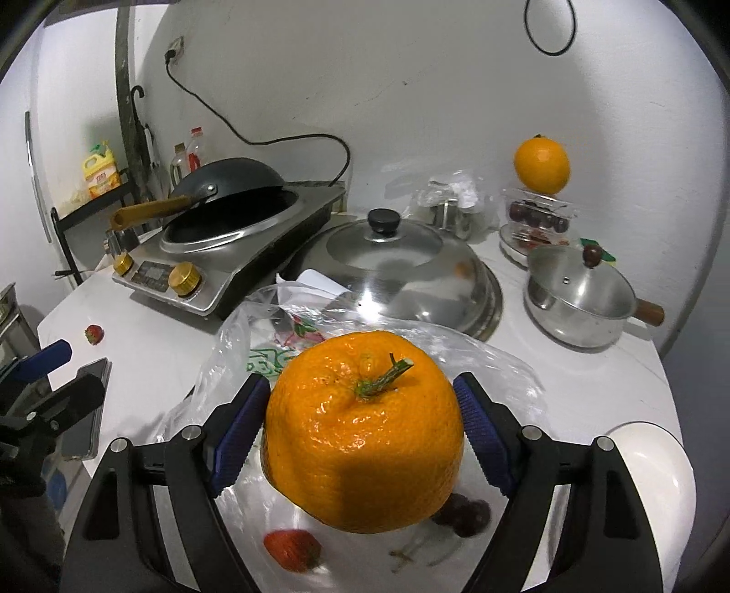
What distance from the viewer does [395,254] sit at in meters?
0.33

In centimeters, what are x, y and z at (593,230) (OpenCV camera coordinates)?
(49.9, -14.6, 43.8)

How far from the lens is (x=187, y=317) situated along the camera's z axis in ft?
1.19

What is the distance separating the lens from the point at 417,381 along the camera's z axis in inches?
3.68

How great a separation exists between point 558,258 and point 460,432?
1.021 feet

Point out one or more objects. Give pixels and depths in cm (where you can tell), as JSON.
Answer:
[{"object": "small lidded steel pot", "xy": [577, 296], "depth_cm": 24.2}, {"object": "crumpled clear plastic bag", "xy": [487, 367]}, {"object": "red strawberry", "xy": [291, 550]}, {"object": "dark wok", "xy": [228, 179], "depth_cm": 45.5}, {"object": "green stem stub", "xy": [375, 387], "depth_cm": 8.6}, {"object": "dark cherries", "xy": [461, 512], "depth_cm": 14.4}]

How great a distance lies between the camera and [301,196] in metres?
0.49

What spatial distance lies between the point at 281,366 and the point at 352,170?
0.49m

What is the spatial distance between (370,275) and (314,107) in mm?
478

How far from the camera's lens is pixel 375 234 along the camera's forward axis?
1.144ft

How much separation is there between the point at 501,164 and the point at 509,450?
556 mm

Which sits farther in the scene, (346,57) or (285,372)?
(346,57)

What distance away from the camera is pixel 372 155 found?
55.5cm

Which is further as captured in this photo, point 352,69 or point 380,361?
point 352,69

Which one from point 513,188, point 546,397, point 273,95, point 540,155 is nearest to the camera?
point 546,397

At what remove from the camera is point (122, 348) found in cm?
30.9

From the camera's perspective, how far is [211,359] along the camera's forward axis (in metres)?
0.21

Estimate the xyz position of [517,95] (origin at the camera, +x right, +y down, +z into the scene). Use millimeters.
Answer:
(294, -383, 365)
